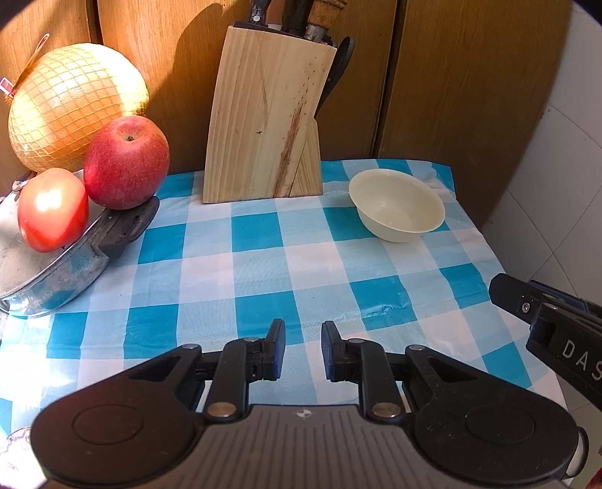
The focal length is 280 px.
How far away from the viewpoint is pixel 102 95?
17.2cm

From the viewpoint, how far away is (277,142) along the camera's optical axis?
0.295 m

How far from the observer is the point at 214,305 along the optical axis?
252mm

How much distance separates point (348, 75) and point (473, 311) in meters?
0.331

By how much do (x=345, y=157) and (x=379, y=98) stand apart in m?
0.112

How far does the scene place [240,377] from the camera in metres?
0.074

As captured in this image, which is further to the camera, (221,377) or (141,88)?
(141,88)

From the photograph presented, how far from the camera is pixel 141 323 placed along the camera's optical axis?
0.232 m

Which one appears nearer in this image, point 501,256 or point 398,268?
point 398,268

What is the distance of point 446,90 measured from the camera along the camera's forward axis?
12.97 inches

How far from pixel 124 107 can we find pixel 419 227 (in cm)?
35.5

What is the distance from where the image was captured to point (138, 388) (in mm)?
61

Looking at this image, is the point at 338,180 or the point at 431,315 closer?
the point at 431,315

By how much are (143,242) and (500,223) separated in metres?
0.736

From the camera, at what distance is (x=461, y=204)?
0.541m

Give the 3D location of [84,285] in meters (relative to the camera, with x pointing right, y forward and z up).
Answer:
(-0.226, 0.225, -0.026)

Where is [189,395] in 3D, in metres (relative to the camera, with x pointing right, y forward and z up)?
(-0.035, 0.074, -0.041)
